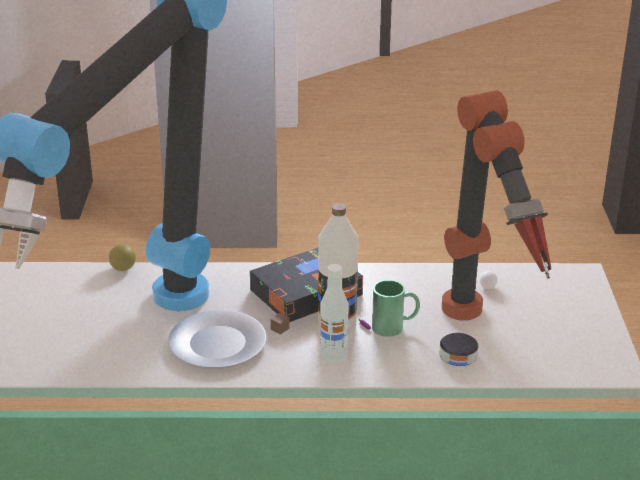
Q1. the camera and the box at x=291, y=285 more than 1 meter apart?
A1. yes

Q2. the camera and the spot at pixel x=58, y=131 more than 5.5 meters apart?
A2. no

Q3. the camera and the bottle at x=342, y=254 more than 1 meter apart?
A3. yes

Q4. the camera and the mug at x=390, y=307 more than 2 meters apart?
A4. yes

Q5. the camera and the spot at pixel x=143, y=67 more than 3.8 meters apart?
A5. no

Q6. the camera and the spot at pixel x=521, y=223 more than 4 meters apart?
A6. no

